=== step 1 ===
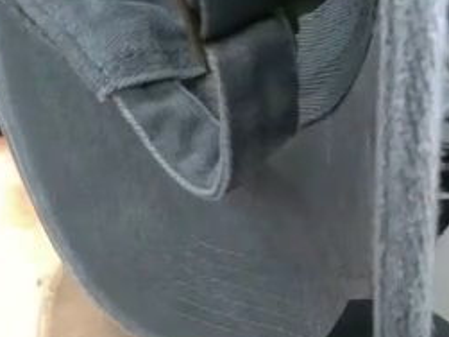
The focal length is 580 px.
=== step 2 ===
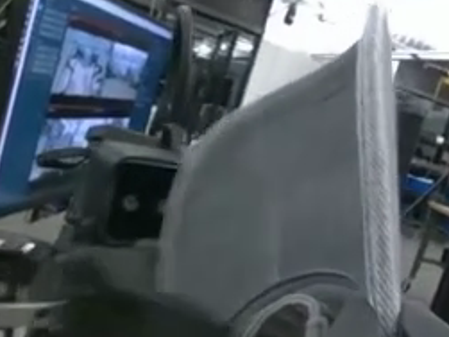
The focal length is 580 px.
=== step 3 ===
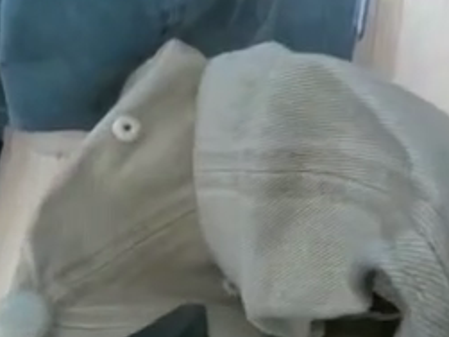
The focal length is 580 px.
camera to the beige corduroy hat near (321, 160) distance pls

It's about 12.4 cm away.

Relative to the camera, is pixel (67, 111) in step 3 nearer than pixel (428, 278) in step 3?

No.

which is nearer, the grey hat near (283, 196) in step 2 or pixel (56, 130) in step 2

The grey hat near (283, 196) in step 2, it seems.

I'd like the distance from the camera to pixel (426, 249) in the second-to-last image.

Somewhere near 554.5 cm.

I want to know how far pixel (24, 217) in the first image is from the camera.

59.3 cm.

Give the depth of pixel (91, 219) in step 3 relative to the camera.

Close to 19.0 cm.

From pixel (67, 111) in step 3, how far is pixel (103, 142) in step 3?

Around 3.8 cm.

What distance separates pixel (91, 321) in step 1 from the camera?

It's 51.4 cm away.

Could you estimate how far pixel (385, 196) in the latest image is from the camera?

Around 11.0 cm.

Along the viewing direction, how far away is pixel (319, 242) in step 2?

Its depth is about 13.3 cm.

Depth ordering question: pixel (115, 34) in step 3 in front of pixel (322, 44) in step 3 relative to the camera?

Yes.

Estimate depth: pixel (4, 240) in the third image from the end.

About 56.9 cm.

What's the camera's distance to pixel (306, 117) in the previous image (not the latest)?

Roughly 14.4 cm.

